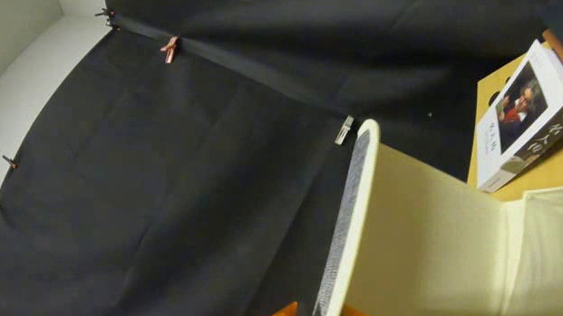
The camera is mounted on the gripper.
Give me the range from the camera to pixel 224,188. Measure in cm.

Looks like 92.1 cm.

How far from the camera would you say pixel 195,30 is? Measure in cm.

Maybe 101.9 cm.

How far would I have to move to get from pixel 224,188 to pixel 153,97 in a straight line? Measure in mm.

Approximately 502 mm.

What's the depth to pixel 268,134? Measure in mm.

Estimated at 1006 mm.

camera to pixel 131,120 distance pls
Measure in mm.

Close to 999 mm.

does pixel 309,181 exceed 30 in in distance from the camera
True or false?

true

